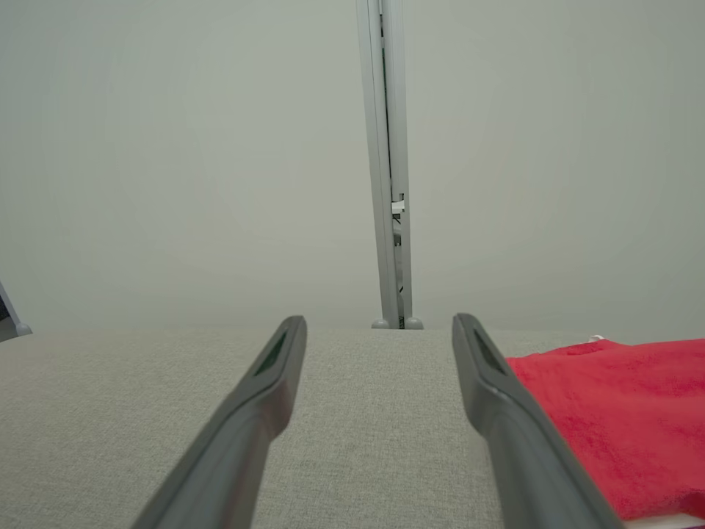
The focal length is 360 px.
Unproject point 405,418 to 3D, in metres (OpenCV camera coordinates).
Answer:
(0.044, 0.128, 0.301)

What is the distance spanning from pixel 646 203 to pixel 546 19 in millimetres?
349

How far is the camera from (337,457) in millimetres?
271

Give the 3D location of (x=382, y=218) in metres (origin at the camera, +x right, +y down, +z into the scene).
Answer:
(0.059, -0.088, 0.702)

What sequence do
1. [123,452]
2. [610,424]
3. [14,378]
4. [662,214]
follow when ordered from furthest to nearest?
[662,214]
[14,378]
[123,452]
[610,424]

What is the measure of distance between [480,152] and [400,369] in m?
0.434

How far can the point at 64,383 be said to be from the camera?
0.423m

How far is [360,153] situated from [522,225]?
0.327m

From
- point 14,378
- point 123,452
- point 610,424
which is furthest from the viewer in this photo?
point 14,378

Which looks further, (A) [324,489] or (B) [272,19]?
(B) [272,19]

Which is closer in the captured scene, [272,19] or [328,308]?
[272,19]

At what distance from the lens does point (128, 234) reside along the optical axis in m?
0.808

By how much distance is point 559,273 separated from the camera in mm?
667

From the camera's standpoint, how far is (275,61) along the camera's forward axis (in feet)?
2.094

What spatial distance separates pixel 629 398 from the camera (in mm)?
225

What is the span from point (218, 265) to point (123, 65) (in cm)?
41.5

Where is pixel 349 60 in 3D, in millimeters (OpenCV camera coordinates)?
(-6, -348, 617)

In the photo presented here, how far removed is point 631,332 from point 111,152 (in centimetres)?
109.3

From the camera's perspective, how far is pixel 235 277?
79.7 cm

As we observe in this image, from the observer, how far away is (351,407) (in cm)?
32.3

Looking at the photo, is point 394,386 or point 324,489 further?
point 394,386

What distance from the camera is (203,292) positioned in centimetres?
82.3

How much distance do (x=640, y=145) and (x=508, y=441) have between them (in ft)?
2.293
